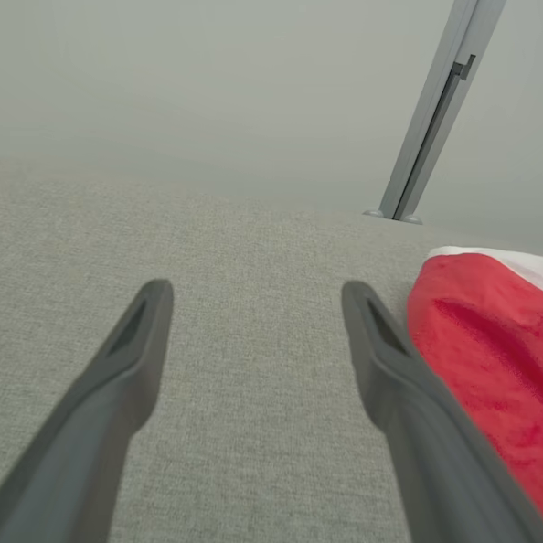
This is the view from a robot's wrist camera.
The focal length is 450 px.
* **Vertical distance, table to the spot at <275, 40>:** 3 in
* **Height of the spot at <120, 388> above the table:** 5 in
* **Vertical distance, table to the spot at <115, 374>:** 5 in
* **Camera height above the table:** 8 in
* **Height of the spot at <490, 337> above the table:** 2 in
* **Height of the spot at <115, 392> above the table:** 5 in
